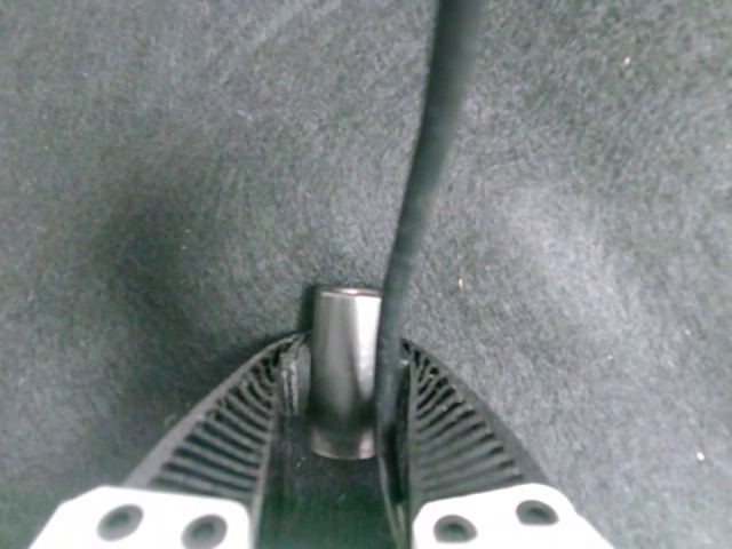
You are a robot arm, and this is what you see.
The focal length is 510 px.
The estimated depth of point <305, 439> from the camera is 4.6 inches.
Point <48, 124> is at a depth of 5.4 inches.
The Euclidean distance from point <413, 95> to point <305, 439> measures 3.2 inches.
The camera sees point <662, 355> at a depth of 4.2 inches.
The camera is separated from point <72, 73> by 5.4 inches.
